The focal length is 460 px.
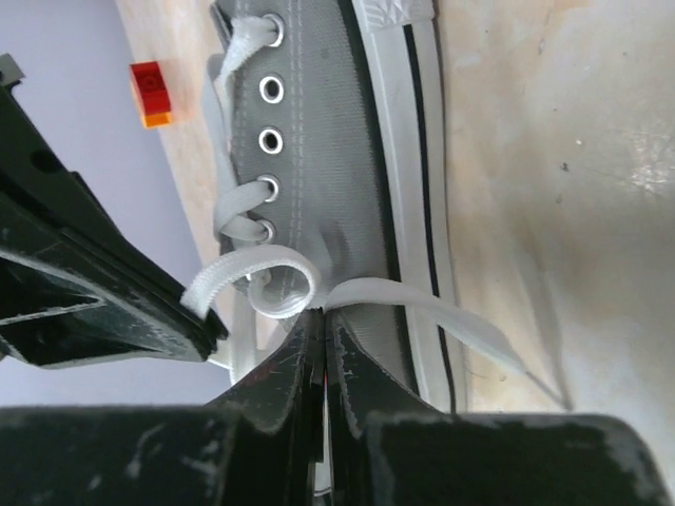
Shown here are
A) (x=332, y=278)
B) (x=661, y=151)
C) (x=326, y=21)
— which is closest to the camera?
(x=661, y=151)

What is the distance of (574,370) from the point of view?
0.424 feet

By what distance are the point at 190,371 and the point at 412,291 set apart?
714mm

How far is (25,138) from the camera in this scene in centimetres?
14.7

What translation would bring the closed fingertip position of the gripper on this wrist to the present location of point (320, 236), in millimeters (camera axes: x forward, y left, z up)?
(5, 2, 27)

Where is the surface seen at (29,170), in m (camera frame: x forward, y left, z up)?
(0.144, 0.098, 0.026)

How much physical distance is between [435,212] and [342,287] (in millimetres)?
42

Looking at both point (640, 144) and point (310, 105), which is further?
point (310, 105)

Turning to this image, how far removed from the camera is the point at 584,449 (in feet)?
0.10

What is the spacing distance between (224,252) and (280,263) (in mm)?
36

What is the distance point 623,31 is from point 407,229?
76mm

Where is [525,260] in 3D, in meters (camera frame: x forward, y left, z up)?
(0.133, -0.055, -0.002)

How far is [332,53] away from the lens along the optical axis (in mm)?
132

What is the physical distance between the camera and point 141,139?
75.8cm

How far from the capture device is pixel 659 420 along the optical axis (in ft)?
0.36

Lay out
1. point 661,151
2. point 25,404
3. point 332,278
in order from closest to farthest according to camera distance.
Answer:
point 661,151
point 332,278
point 25,404

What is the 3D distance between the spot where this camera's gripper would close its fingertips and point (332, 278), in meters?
0.01

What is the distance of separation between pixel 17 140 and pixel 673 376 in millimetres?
196

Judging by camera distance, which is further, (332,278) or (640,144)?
(332,278)

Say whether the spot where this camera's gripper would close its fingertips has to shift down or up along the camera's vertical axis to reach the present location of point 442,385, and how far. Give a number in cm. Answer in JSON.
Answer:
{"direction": "down", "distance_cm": 2.7}

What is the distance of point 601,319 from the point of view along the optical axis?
0.381 ft

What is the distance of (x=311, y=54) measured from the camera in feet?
0.44

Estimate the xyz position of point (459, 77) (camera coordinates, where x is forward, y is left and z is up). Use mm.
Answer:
(134, -36, 52)

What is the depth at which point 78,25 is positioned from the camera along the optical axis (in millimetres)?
737

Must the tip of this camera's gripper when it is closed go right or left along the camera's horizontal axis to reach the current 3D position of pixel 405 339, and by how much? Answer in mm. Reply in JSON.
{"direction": "right", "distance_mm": 28}
